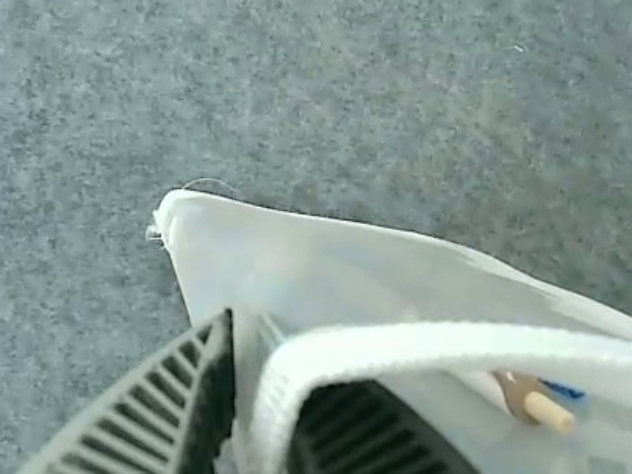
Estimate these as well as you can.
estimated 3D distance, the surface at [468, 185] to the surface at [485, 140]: 2.2 cm
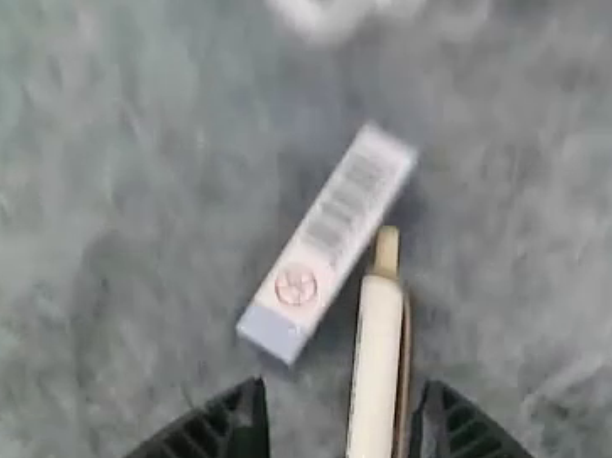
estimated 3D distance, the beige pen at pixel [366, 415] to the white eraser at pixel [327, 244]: 4.1 cm
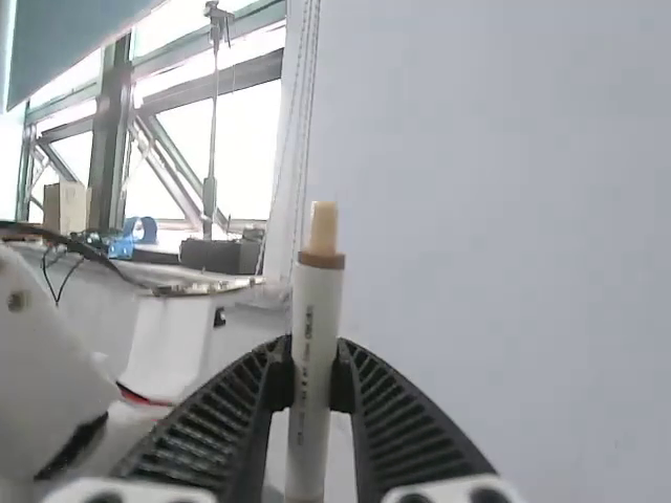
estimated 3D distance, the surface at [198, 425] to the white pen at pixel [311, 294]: 4.0 cm
